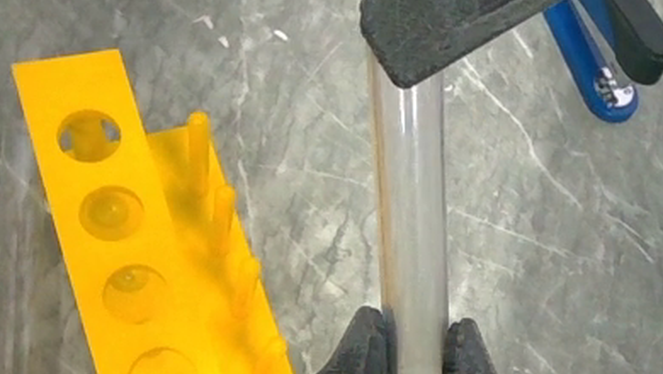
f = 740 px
camera-nearest of the surface at <157, 306> and the surface at <432, 208>:
the surface at <432, 208>
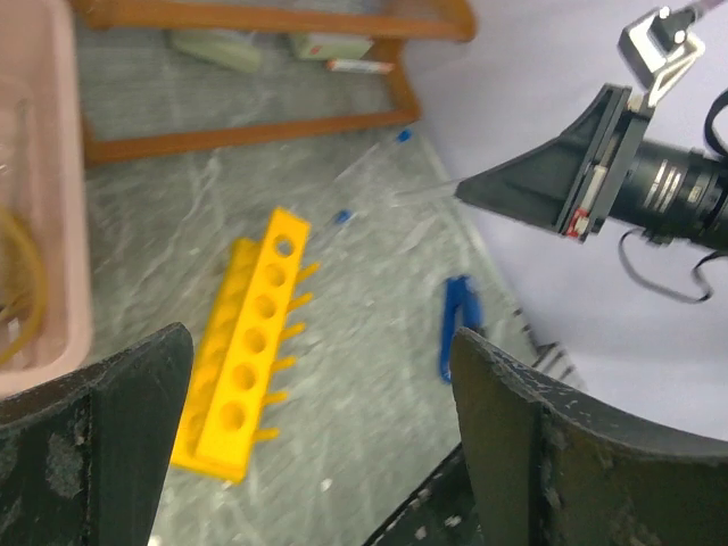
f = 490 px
camera-nearest of the surface at <593, 372> and the surface at <673, 185>:
the surface at <673, 185>
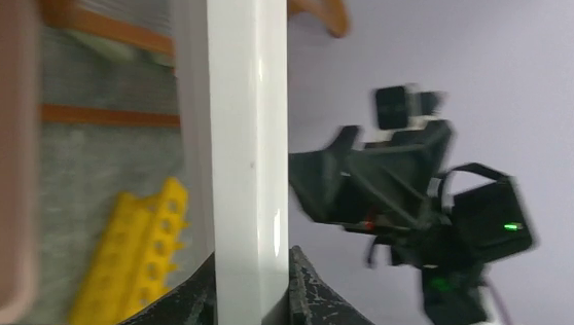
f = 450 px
camera-nearest of the surface at <470, 321> and the surface at <477, 142>:
the surface at <470, 321>
